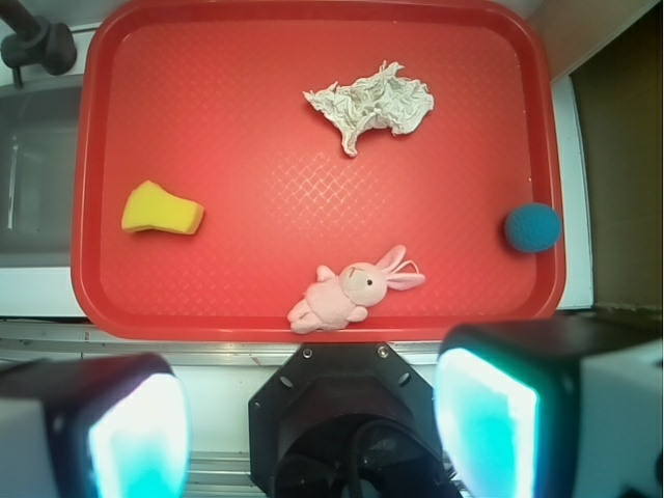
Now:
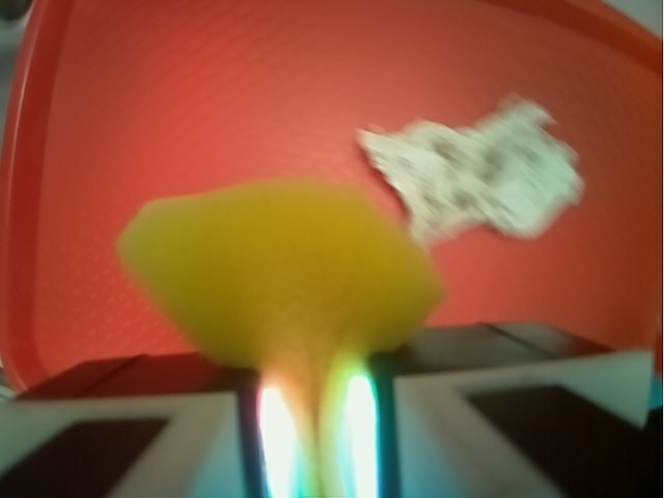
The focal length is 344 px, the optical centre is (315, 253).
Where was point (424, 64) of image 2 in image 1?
[331, 56]
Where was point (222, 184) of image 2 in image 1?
[226, 140]
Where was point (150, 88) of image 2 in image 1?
[174, 93]
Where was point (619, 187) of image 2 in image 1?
[461, 99]
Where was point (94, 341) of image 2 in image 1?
[149, 263]
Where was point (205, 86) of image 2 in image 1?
[208, 87]
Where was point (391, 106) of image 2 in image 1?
[317, 80]
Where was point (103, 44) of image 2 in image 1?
[139, 73]
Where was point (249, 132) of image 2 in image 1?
[238, 108]
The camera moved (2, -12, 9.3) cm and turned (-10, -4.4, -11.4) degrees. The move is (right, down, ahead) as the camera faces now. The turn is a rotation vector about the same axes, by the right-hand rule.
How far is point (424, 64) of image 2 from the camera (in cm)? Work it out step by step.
In image 1: (331, 56)
Lens distortion: small
Corrected for the turn = (331, 56) rotated by (10, 4.4, 11.4) degrees = (412, -25)
Parallax in y = -25 − 64 = -89 px
Pixels from centre = -25 − 253 = -278 px
Depth = (focal length × move down − pixels from centre × move ahead) / parallax = (344 × (-12) − (-278) × 9.3) / (-89) = (-4128 − (-2585.4)) / (-89) = -1542.6 / (-89) = 17.3 cm
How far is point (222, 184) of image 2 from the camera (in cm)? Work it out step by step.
In image 1: (226, 140)
Lens distortion: small
Corrected for the turn = (226, 140) rotated by (10, 4.4, 11.4) degrees = (279, 57)
Parallax in y = 57 − 184 = -127 px
Pixels from centre = 57 − 253 = -196 px
Depth = (focal length × move down − pixels from centre × move ahead) / parallax = (344 × (-12) − (-196) × 9.3) / (-127) = (-4128 − (-1822.8)) / (-127) = -2305.2 / (-127) = 18.2 cm
